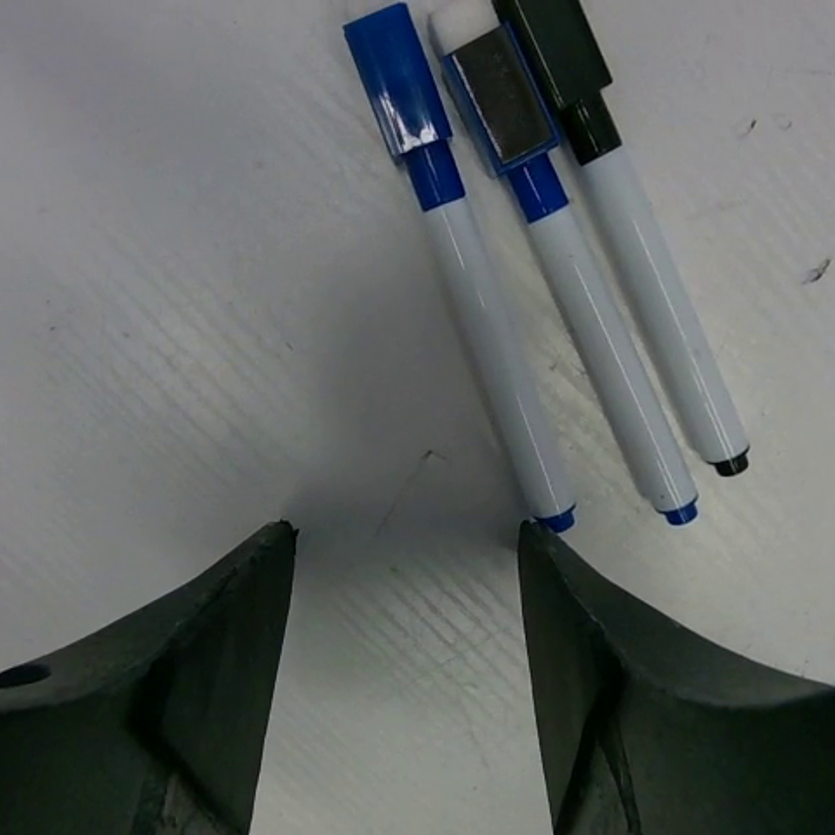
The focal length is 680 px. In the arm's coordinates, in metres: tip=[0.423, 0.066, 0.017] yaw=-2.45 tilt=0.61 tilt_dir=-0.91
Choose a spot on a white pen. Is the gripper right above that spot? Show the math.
White pen: at (552, 30)
Spot straight below the gripper: (415, 526)
Gap right in the picture ≈ 0.025 m
Gap up in the picture ≈ 0.099 m
Picture right, in the arm's axes = (cos(yaw), sin(yaw)) = (cos(-2.45), sin(-2.45)) = (-0.770, -0.638)
Picture up, in the arm's axes = (-sin(yaw), cos(yaw)) = (0.638, -0.770)
Move = gap right × picture right + gap up × picture up = 0.025 × (-0.770, -0.638) + 0.099 × (0.638, -0.770) = (0.044, -0.092) m
New position = tip + move = (0.423, 0.066) + (0.044, -0.092) = (0.467, -0.026) m
Length of the move = √(0.044² + (-0.092)²) = 0.102 m
Lined up (within 0.02 m)? 0.102 ≥ 0.02, so no
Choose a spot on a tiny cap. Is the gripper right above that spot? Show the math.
Tiny cap: at (385, 47)
Spot straight below the gripper: (415, 526)
Gap right in the picture ≈ -0.005 m
Gap up in the picture ≈ 0.095 m
Picture right, in the arm's axes = (cos(yaw), sin(yaw)) = (cos(-2.45), sin(-2.45)) = (-0.770, -0.638)
Picture up, in the arm's axes = (-sin(yaw), cos(yaw)) = (0.638, -0.770)
Move = gap right × picture right + gap up × picture up = -0.005 × (-0.770, -0.638) + 0.095 × (0.638, -0.770) = (0.064, -0.070) m
New position = tip + move = (0.423, 0.066) + (0.064, -0.070) = (0.487, -0.004) m
Length of the move = √(0.064² + (-0.070)²) = 0.095 m
Lined up (within 0.02 m)? 0.095 ≥ 0.02, so no
